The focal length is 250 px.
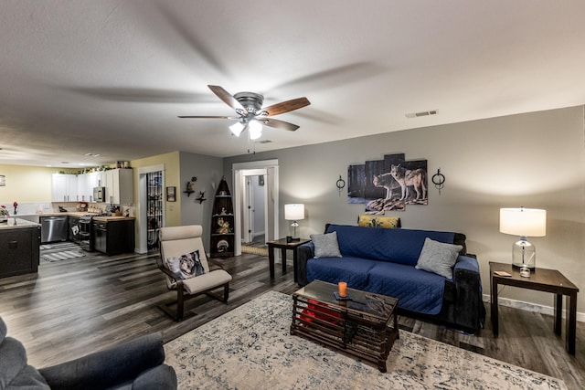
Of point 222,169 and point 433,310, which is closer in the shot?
point 433,310

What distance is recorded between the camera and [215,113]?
2.92 m

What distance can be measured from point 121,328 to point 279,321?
1.70m

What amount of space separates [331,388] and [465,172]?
123 inches

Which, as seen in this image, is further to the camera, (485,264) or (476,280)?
(485,264)

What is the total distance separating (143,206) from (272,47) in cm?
587

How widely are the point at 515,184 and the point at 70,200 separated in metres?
11.1

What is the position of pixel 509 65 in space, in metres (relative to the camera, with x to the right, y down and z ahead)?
(1.64, -0.98, 1.89)

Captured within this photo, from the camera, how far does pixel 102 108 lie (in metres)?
2.67

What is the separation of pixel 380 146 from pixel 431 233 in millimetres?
1517

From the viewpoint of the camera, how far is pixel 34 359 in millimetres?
2188

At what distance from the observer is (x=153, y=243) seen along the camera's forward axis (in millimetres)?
6438

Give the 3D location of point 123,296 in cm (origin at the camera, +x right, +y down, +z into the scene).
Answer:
(-238, 143, 354)

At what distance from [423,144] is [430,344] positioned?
2.59 metres

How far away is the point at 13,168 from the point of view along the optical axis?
23.9ft

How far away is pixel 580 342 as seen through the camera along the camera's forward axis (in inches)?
94.8

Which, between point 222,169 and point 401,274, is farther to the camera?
point 222,169

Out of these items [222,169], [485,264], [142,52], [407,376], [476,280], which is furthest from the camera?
[222,169]

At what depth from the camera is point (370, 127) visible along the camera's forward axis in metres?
3.65

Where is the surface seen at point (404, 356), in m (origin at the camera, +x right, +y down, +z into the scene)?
(1.00, 1.45, 2.25)

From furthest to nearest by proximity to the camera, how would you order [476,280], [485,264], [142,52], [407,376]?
[485,264], [476,280], [407,376], [142,52]

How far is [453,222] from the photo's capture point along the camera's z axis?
3.50 m

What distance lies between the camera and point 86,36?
150 cm
